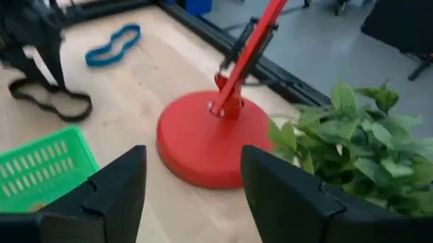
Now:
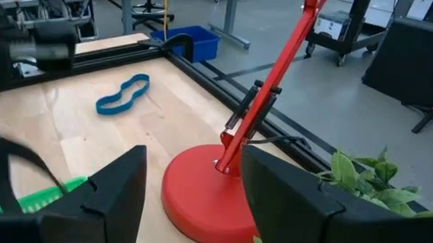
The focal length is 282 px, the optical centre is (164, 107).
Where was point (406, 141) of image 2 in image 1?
[402, 87]
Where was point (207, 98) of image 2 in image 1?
[201, 46]
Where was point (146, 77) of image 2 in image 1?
[137, 26]
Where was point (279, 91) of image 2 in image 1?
[276, 26]
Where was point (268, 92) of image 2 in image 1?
[264, 30]
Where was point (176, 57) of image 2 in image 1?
[168, 6]
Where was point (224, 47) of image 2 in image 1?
[219, 0]
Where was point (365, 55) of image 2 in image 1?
[366, 2]
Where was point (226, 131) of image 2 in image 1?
[220, 73]
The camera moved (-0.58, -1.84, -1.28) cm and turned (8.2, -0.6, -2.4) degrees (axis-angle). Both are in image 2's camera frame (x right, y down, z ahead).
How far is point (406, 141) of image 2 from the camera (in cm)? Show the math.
Same point in image 1: (402, 87)
Lens distortion: small
Corrected for the turn = (402, 87) rotated by (-8.2, 0.6, 2.4) degrees = (408, 138)
Disparity in y = 138 - 141 = -3 px, too small to triangulate
Depth by eye ~ 171.9 cm
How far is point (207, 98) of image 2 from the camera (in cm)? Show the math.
Same point in image 1: (201, 46)
Lens distortion: small
Corrected for the turn = (201, 46) rotated by (-8.2, 0.6, 2.4) degrees = (205, 89)
Disparity in y = 89 - 98 = -9 px, too small to triangulate
Depth by eye ~ 55.8 cm
